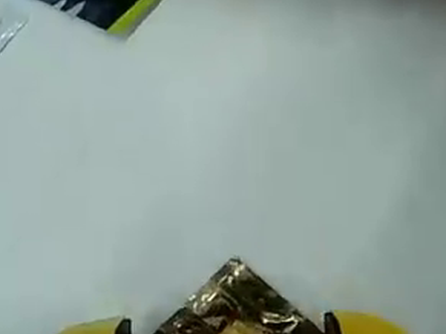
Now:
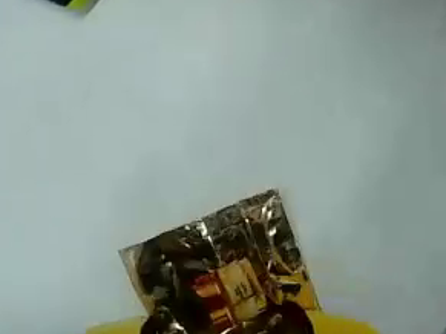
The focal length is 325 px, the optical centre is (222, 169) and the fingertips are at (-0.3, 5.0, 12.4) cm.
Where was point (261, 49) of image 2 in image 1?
[290, 83]
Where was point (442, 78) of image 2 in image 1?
out of view
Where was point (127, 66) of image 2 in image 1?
[164, 92]
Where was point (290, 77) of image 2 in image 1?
[316, 110]
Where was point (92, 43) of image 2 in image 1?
[130, 67]
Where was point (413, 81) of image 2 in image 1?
[431, 115]
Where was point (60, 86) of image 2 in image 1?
[99, 106]
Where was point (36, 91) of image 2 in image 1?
[75, 109]
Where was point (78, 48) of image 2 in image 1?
[116, 70]
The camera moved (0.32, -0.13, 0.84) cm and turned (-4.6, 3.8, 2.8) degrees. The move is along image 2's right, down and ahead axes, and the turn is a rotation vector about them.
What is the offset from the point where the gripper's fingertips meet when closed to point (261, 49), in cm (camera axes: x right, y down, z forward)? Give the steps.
In image 1: (290, 83)
Lens distortion: small
Corrected for the turn = (290, 83) rotated by (4.6, -3.8, -2.8) degrees = (264, 53)
Disparity in y = 53 - 49 = 4 px, too small to triangulate
Depth ≈ 13.4 cm
Right of the camera ≈ 1.7 cm
Down from the camera ≈ -5.2 cm
From the fingertips = (right, down, depth) - fingertips = (1.7, -5.2, 13.4) - (-0.3, 5.0, 12.4) = (2.0, -10.2, 1.0) cm
Between the fingers? no
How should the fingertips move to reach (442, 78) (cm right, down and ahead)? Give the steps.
In image 1: out of view, so can't triangulate
Depth ≈ 13.2 cm
Right of the camera ≈ 11.1 cm
Down from the camera ≈ -4.6 cm
From the fingertips = (right, down, depth) - fingertips = (11.1, -4.6, 13.2) - (-0.3, 5.0, 12.4) = (11.4, -9.6, 0.8) cm
Between the fingers? no
